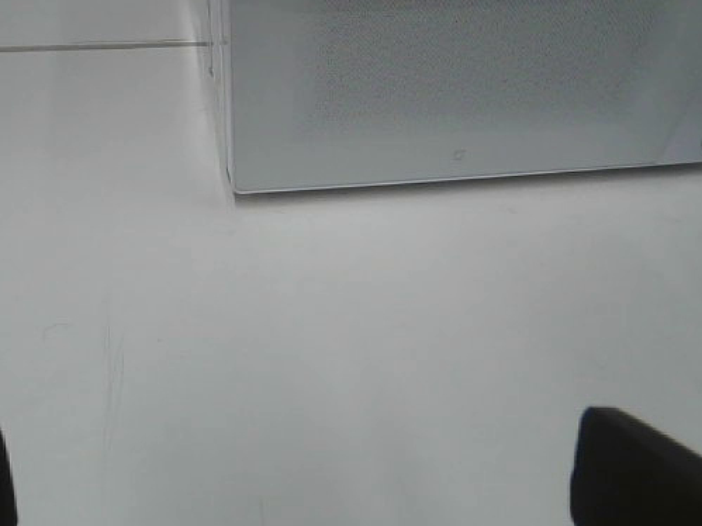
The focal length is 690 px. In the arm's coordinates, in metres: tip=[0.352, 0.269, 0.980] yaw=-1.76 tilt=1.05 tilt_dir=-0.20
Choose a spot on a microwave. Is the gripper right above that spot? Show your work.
Microwave: pixel (346, 86)
Spot straight below the gripper: below the image
Gap right in the image ~ 0.038 m
Gap up in the image ~ 0.346 m
Image right, in the arm's axes = (cos(yaw), sin(yaw)) = (cos(-1.76), sin(-1.76)) = (-0.188, -0.982)
Image up, in the arm's axes = (-sin(yaw), cos(yaw)) = (0.982, -0.188)
Move = gap right * image right + gap up * image up = 0.038 * (-0.188, -0.982) + 0.346 * (0.982, -0.188) = (0.333, -0.102) m
Target = tip + move = (0.352, 0.269) + (0.333, -0.102) = (0.685, 0.167) m
Length of the move = sqrt(0.333**2 + (-0.102)**2) = 0.348 m
Lined up (within 0.02 m)? 0.348 >= 0.02, so no
